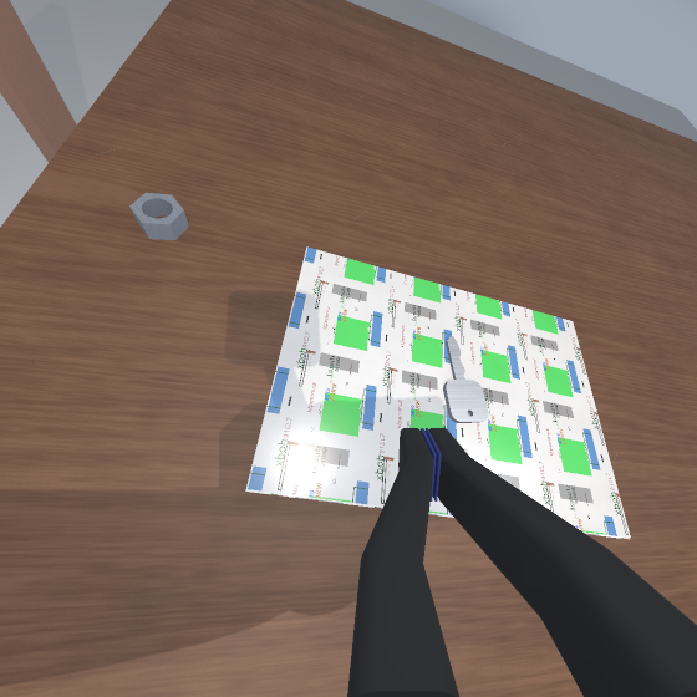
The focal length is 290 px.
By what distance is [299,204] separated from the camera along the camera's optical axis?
23.0 cm

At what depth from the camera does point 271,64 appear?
0.303 meters

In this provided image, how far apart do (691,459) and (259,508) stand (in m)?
0.323

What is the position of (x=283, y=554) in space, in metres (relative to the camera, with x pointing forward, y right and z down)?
(0.135, -0.031, 0.097)

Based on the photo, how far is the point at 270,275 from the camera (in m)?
0.196

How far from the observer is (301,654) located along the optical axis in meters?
0.122

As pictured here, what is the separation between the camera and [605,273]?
0.986 ft

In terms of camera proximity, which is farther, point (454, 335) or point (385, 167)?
point (385, 167)

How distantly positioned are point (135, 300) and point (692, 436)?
0.424 m

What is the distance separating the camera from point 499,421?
18.3 cm

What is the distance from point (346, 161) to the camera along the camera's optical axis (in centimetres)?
26.8

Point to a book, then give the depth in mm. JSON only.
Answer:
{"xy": [396, 377], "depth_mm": 177}

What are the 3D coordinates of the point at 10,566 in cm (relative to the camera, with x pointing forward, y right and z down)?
(11.2, -13.2, 8.5)

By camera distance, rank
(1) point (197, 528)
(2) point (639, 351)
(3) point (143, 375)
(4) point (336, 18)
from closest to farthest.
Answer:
(1) point (197, 528) → (3) point (143, 375) → (2) point (639, 351) → (4) point (336, 18)

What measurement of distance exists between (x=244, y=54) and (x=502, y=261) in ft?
1.114

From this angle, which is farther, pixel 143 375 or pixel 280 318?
pixel 280 318

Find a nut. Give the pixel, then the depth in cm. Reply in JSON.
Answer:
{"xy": [159, 209], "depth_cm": 18.9}

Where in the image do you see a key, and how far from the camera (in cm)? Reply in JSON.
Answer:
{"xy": [463, 391], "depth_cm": 18.1}

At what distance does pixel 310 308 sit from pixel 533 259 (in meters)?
0.234

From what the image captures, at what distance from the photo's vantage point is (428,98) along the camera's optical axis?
1.185 feet
